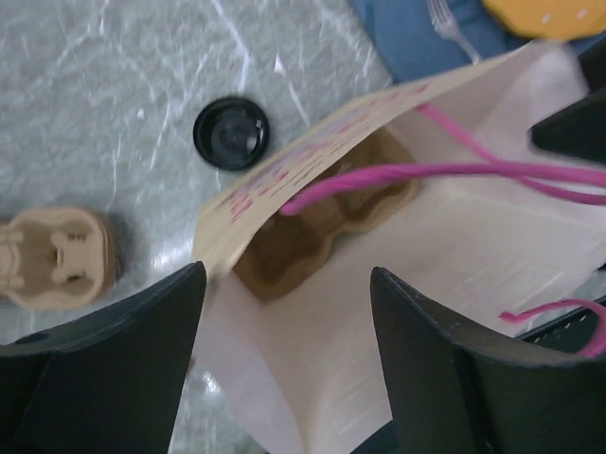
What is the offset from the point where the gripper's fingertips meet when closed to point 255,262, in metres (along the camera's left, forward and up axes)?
(0.044, 0.248, -0.018)

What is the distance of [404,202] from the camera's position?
0.384m

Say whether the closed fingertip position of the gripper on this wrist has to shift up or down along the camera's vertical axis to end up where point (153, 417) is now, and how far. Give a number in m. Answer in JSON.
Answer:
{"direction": "down", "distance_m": 0.034}

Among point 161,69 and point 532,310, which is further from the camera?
point 161,69

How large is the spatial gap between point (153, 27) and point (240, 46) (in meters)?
0.110

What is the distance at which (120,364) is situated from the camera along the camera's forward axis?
3.22 inches

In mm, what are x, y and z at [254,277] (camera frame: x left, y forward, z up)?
(49, 386, -50)

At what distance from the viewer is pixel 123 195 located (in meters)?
0.442

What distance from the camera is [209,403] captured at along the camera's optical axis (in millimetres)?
434

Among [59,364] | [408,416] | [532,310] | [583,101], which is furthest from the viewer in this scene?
[532,310]

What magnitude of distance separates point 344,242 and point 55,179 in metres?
0.353

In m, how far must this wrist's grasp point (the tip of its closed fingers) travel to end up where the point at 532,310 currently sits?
0.152

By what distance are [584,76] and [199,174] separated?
37.4cm

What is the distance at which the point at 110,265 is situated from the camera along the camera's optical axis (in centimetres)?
38.8

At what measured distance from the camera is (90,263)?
1.237 ft

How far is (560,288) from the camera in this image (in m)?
0.210

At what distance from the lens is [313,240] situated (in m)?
0.400

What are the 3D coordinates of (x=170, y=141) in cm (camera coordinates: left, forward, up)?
(15.8, 44.5, 10.6)

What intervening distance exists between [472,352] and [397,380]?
0.047 m

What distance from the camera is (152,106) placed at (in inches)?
17.57

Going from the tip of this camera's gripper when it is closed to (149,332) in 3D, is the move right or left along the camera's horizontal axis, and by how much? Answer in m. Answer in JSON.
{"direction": "left", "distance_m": 0.034}

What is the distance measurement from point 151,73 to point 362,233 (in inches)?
12.57

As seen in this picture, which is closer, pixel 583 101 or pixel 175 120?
pixel 583 101

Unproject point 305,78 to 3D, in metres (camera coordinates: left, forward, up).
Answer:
(-0.004, 0.449, 0.184)

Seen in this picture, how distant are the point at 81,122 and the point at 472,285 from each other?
1.511ft

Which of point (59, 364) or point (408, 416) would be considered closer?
point (59, 364)

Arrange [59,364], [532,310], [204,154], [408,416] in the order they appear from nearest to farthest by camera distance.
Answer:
[59,364] < [408,416] < [532,310] < [204,154]
